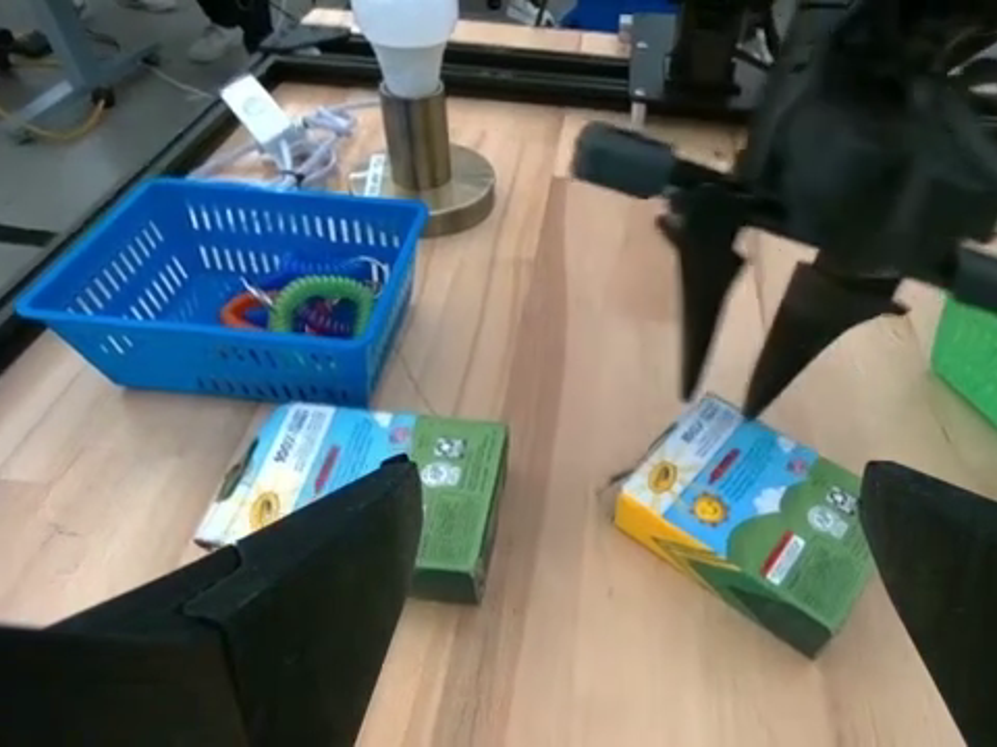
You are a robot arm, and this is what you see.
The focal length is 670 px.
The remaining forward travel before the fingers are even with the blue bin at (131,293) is 0.23 meters.
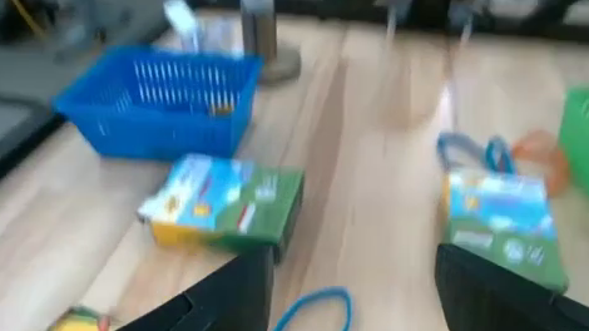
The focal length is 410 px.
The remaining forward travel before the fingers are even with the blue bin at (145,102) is 0.34 meters.
